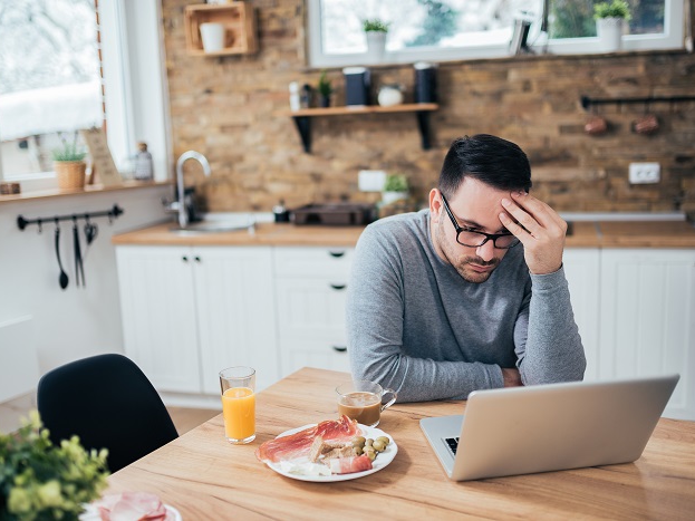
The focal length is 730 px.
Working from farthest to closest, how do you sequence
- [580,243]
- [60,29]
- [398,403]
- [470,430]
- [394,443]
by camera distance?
[60,29]
[580,243]
[398,403]
[394,443]
[470,430]

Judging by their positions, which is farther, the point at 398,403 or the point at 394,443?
the point at 398,403

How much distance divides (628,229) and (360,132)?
1449mm

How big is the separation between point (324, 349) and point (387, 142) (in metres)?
1.16

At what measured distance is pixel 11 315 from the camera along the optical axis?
313 centimetres

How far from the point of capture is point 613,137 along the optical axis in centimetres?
352

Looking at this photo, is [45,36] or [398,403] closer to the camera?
[398,403]

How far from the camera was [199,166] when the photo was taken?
4194 mm

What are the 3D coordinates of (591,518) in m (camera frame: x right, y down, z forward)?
(0.38, 0.40, 1.12)

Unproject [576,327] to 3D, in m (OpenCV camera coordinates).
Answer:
(0.54, 0.16, 1.72)

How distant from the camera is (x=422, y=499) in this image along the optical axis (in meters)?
1.19

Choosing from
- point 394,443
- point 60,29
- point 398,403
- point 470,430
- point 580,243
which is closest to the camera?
point 470,430

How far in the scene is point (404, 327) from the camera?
1.86 meters

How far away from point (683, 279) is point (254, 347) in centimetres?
193

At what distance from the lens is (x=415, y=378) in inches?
63.1

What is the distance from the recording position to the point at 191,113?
13.6 ft

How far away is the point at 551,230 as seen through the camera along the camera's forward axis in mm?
1627

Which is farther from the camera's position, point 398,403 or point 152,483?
point 398,403

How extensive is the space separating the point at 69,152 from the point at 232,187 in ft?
3.03

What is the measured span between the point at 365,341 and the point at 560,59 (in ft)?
7.81

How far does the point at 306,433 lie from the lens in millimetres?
1404

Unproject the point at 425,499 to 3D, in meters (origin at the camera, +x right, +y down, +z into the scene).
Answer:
(0.13, 0.39, 1.19)

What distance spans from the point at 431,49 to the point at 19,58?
1.96 metres
